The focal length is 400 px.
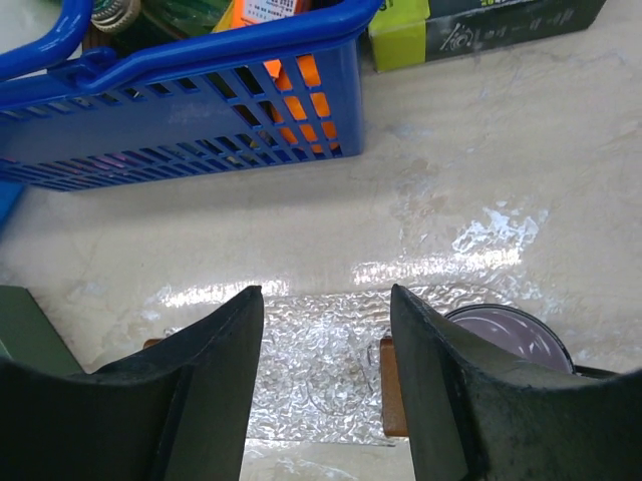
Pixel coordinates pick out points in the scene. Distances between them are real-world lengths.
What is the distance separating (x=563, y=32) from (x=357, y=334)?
30.8 cm

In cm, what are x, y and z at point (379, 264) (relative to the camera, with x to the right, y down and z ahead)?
(4.3, 1.5, 33.9)

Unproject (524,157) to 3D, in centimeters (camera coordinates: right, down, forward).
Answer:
(16.2, -7.4, 32.6)

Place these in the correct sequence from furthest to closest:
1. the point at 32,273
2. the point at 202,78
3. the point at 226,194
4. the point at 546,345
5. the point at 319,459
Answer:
the point at 32,273 → the point at 226,194 → the point at 319,459 → the point at 546,345 → the point at 202,78

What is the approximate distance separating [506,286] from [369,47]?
0.247m

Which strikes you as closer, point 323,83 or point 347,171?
point 323,83

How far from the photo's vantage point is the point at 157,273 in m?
0.383

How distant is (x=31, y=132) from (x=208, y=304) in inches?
7.45

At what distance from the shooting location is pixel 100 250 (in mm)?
402

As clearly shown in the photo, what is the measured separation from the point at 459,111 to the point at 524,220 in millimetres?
110

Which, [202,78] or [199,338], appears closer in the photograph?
[199,338]

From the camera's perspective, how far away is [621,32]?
0.324 meters

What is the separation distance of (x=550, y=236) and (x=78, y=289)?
445 millimetres

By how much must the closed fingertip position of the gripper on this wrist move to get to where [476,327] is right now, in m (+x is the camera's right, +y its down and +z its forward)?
(0.089, 0.030, 0.083)

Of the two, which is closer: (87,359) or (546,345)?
(546,345)

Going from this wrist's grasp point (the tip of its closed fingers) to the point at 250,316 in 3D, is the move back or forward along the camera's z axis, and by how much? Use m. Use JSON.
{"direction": "back", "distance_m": 0.027}

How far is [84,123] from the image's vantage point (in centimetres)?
24.5

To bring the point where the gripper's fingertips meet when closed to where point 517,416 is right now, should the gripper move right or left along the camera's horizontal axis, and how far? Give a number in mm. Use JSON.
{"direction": "right", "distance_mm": 26}

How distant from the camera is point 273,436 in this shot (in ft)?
1.100

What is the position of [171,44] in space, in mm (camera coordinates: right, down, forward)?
(-66, -85, 164)

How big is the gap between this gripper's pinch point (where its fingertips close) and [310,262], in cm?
20.3

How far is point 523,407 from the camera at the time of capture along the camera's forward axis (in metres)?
0.048

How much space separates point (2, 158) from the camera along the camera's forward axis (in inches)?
11.91

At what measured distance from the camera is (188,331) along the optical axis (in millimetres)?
97

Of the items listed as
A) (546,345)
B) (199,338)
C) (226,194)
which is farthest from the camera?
(226,194)

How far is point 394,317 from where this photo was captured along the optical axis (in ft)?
0.443

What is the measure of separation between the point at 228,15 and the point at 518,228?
27.8cm
